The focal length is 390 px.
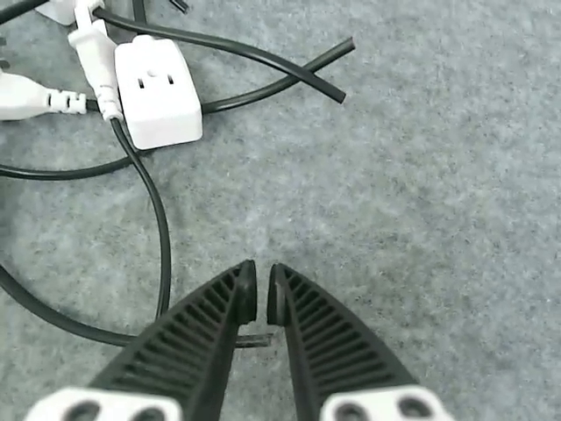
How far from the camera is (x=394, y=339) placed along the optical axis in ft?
0.57

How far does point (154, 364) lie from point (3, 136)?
0.14 meters

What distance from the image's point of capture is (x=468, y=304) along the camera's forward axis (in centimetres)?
18.4

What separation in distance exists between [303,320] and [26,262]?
121mm

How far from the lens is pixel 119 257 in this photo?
0.16 meters

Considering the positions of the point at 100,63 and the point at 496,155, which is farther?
the point at 496,155

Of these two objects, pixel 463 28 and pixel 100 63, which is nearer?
pixel 100 63

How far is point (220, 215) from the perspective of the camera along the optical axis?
0.18 metres

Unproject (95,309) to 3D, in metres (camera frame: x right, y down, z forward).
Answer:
(-0.077, 0.039, 0.157)

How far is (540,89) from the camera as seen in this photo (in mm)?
235

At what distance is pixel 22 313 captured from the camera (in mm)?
152

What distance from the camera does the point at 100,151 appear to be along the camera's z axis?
17.7 cm

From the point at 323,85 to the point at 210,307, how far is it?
4.38 inches

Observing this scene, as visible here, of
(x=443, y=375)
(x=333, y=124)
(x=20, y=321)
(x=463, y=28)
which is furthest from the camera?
(x=463, y=28)

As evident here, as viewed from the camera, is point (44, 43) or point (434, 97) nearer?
point (44, 43)

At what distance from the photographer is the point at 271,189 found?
0.18 m

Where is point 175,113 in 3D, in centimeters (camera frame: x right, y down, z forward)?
(-4.7, -4.0, 16.5)

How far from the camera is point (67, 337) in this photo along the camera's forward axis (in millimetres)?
152

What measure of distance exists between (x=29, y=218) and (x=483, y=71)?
9.67 inches

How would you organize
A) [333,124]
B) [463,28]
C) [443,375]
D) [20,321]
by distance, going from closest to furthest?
[20,321], [443,375], [333,124], [463,28]

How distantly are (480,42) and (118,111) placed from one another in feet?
0.69

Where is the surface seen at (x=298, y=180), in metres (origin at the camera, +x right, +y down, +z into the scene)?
(0.004, -0.015, 0.189)

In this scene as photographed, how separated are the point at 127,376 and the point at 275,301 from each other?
0.156ft
